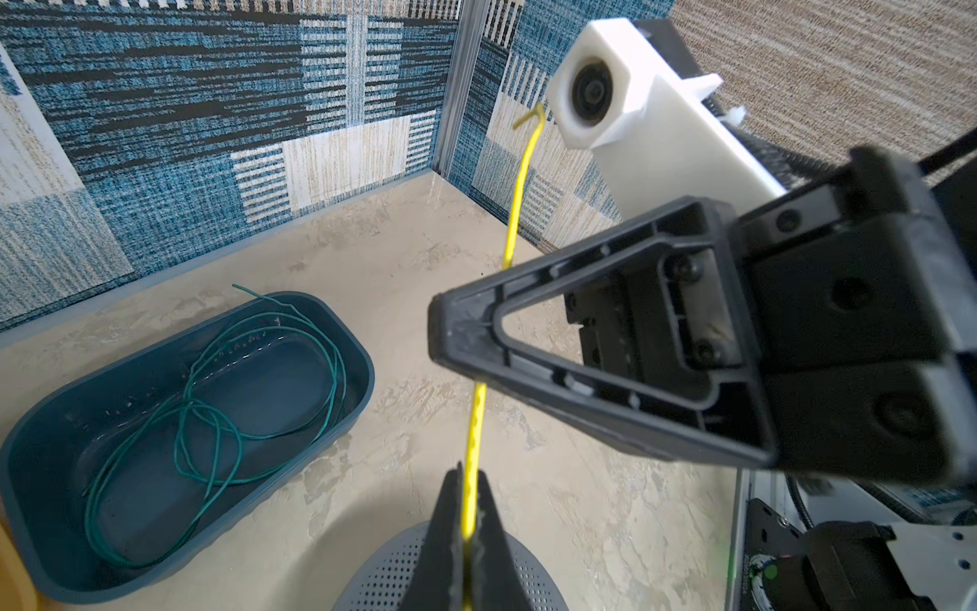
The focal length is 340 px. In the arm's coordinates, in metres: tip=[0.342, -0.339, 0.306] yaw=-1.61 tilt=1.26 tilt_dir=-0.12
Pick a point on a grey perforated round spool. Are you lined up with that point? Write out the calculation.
Grey perforated round spool: at (374, 590)
Where the gripper would land if lowered vertically: (384, 607)
Gap right in the picture: about -0.012 m
Gap up in the picture: about 0.004 m
Picture right, in the arm's axes = (cos(yaw), sin(yaw)) = (cos(-1.61), sin(-1.61)) = (-0.039, -0.999)
Picture up, in the arm's axes = (-sin(yaw), cos(yaw)) = (0.999, -0.039)
Move = gap right * picture right + gap up * picture up = -0.012 * (-0.039, -0.999) + 0.004 * (0.999, -0.039) = (0.004, 0.012) m
Goal = tip + move = (0.342, -0.339) + (0.004, 0.012) = (0.346, -0.327) m
Length of the move = sqrt(0.004^2 + 0.012^2) = 0.013 m
Lined up (within 0.02 m)? 0.013 < 0.02, so yes
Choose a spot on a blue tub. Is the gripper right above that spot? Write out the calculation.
Blue tub: at (269, 389)
Where the gripper would land if lowered vertically: (384, 607)
Gap right in the picture: about -0.150 m
Gap up in the picture: about 0.168 m
Picture right, in the arm's axes = (cos(yaw), sin(yaw)) = (cos(-1.61), sin(-1.61)) = (-0.039, -0.999)
Picture up, in the arm's axes = (-sin(yaw), cos(yaw)) = (0.999, -0.039)
Move = gap right * picture right + gap up * picture up = -0.150 * (-0.039, -0.999) + 0.168 * (0.999, -0.039) = (0.174, 0.143) m
Goal = tip + move = (0.342, -0.339) + (0.174, 0.143) = (0.516, -0.196) m
Length of the move = sqrt(0.174^2 + 0.143^2) = 0.225 m
Lined up (within 0.02 m)? 0.225 >= 0.02, so no
